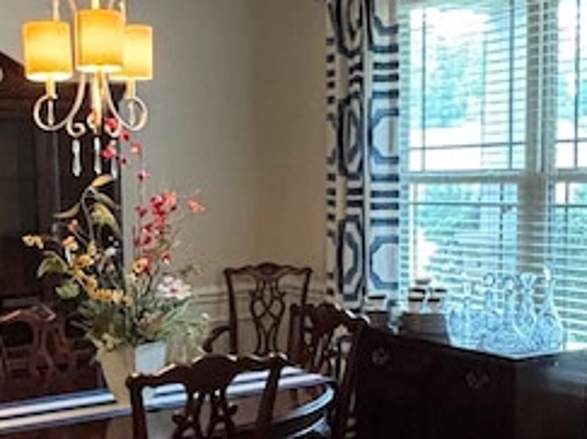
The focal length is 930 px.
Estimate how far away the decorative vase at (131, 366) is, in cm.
306.4
